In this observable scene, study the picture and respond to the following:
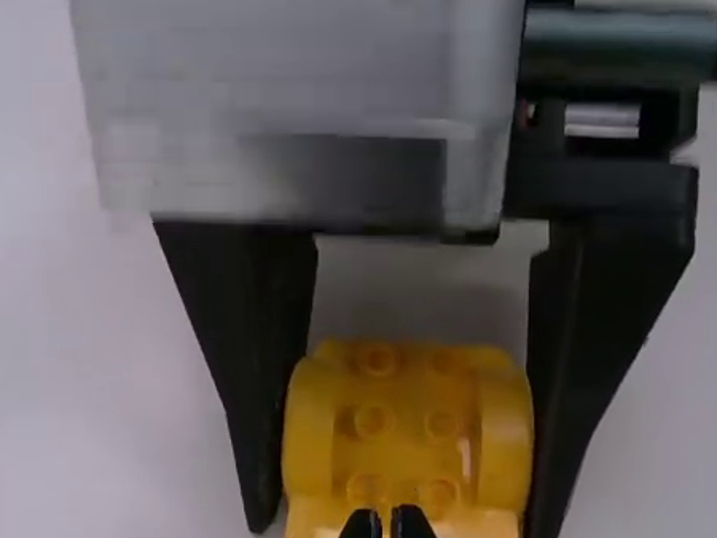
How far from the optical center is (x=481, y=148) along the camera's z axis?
0.291 ft

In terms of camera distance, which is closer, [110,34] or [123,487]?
[110,34]

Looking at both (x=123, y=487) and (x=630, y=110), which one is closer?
(x=630, y=110)

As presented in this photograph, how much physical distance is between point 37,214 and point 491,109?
18.6 cm

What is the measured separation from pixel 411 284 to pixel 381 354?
0.169 feet

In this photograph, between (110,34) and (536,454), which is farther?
(536,454)

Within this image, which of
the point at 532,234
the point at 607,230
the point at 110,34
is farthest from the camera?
the point at 532,234

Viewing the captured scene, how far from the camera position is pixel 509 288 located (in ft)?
0.640

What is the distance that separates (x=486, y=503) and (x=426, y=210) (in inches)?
2.96

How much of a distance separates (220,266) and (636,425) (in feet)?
0.394

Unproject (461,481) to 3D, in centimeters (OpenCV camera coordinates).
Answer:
(2.3, 4.8, 13.6)

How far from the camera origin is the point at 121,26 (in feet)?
0.285

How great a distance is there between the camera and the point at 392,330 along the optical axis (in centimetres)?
18.8

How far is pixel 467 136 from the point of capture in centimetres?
8.8

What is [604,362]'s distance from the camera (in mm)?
118

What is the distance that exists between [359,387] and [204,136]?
0.075 metres

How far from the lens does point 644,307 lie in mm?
113

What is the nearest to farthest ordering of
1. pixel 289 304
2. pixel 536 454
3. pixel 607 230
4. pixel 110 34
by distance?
pixel 110 34
pixel 607 230
pixel 536 454
pixel 289 304

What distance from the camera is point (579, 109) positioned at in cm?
11.8

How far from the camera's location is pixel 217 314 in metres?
0.128

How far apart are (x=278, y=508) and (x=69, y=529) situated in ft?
0.176

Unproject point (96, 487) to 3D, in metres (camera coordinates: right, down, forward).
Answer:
(-0.069, 0.058, 0.161)

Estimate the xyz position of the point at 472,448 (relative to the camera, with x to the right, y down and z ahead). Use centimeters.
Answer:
(2.6, 4.1, 13.8)
